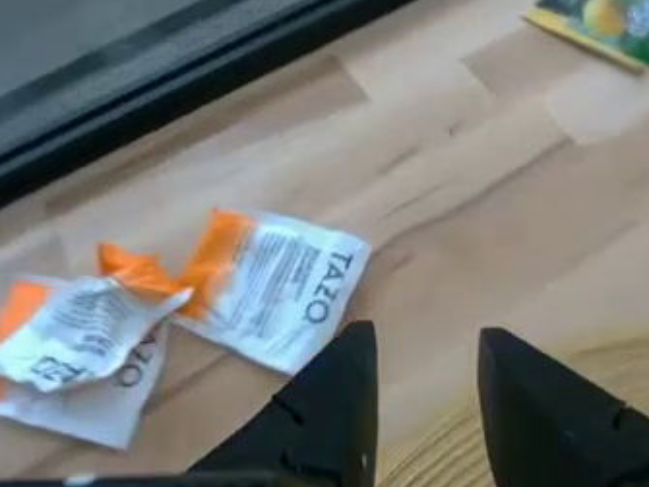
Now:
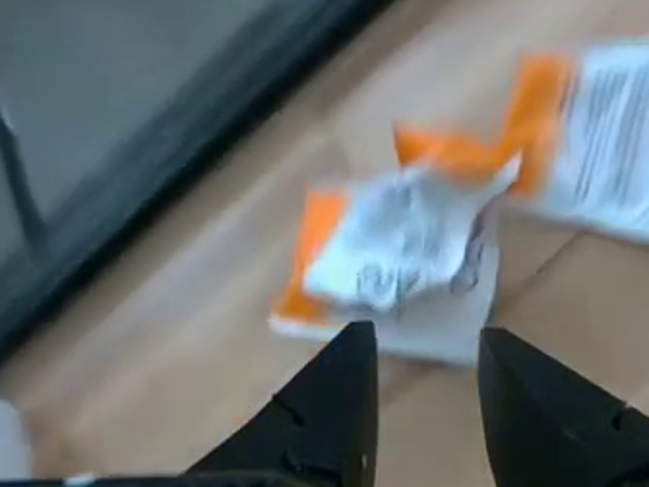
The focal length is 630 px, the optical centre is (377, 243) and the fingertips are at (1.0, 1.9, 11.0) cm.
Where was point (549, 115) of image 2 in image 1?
[224, 260]
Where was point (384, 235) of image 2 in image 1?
[69, 330]
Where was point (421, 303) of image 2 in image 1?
[83, 393]
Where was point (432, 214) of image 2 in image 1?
[112, 320]
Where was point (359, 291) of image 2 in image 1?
[31, 377]
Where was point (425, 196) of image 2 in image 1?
[110, 304]
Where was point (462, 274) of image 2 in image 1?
[121, 374]
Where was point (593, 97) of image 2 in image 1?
[258, 254]
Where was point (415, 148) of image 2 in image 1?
[113, 264]
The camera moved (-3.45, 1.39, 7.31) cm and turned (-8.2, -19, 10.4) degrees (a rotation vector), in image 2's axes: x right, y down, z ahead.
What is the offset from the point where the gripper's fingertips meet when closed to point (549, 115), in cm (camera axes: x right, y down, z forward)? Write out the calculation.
Same point in image 1: (224, 260)
Lens distortion: small
With the camera's turn undone = (224, 260) rotated by (8.2, 19, -10.4) degrees = (432, 178)
Disparity in x = 432 - 549 = -117 px
Pixels from centre = 432 - 377 = 55 px
Depth = (focal length * move right - pixels from centre * move ahead) / disparity = (630 * (-3.45) - 55 * 7.31) / (-117) = (-2173.5 - 402.05) / (-117) = -2575.55 / (-117) = 22.0 cm
Right of the camera = (x - centre x) * depth / focal length = (549 - 377) * 22.0 / 630 = 6.0 cm
Down from the camera = (y - centre y) * depth / focal length = (115 - 243) * 22.0 / 630 = -4.5 cm
Offset = (right, down, depth) - fingertips = (6.0, -4.5, 22.0) - (1.0, 1.9, 11.0) = (5.0, -6.4, 11.0) cm
Between the fingers? no
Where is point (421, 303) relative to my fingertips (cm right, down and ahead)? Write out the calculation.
Same point in image 1: (83, 393)
Lens distortion: small
With the camera's turn undone = (83, 393) rotated by (8.2, 19, -10.4) degrees = (334, 319)
Disparity in x = 334 - 421 = -87 px
Pixels from centre = 334 - 377 = -43 px
Depth = (focal length * move right - pixels from centre * move ahead) / disparity = (630 * (-3.45) - (-43) * 7.31) / (-87) = (-2173.5 - (-314.33)) / (-87) = -1859.17 / (-87) = 21.4 cm
Right of the camera = (x - centre x) * depth / focal length = (421 - 377) * 21.4 / 630 = 1.5 cm
Down from the camera = (y - centre y) * depth / focal length = (303 - 243) * 21.4 / 630 = 2.0 cm
Offset = (right, down, depth) - fingertips = (1.5, 2.0, 21.4) - (1.0, 1.9, 11.0) = (0.5, 0.1, 10.4) cm
Between the fingers? no
